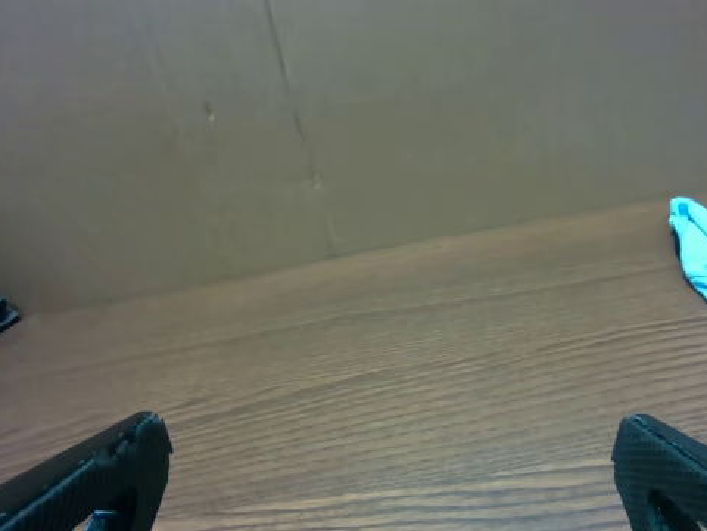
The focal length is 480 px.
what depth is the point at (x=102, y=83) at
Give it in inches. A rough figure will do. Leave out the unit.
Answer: 22
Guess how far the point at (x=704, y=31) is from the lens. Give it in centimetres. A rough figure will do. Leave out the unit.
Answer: 50
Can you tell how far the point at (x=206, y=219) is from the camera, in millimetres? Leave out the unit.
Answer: 639
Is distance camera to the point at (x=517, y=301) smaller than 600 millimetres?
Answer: Yes.
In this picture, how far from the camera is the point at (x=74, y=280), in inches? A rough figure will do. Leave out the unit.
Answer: 27
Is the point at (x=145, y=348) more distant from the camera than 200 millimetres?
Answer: Yes.
